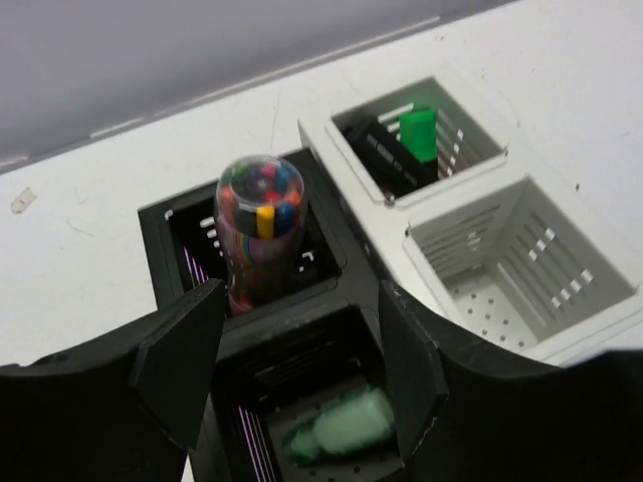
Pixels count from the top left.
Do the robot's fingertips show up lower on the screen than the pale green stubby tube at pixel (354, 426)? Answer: no
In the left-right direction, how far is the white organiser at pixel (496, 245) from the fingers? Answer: right by 12.9 centimetres
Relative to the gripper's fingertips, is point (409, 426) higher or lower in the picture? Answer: lower
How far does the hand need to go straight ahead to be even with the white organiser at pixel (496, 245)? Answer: about 8.7 centimetres
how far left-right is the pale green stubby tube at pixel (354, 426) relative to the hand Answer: right by 2.7 centimetres
